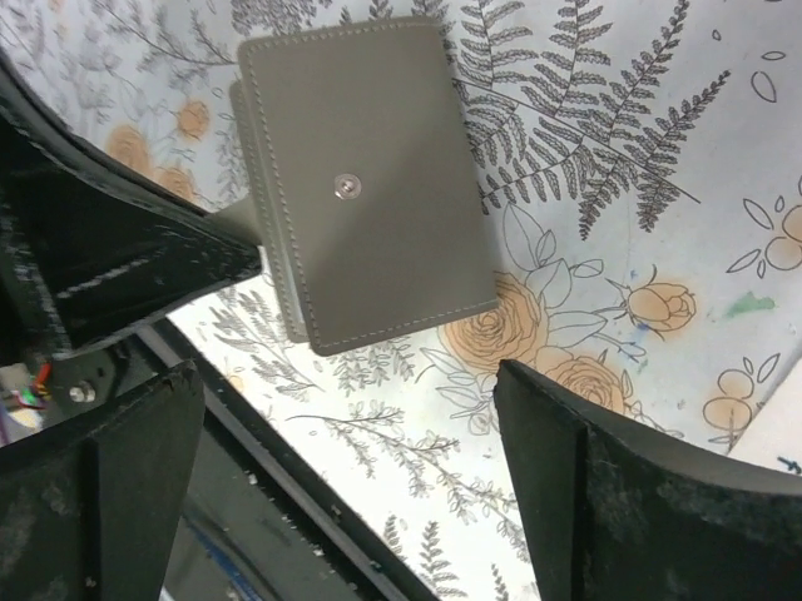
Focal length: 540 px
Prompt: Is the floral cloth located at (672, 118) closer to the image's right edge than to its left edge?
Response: Yes

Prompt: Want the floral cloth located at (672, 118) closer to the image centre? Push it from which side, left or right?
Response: Right

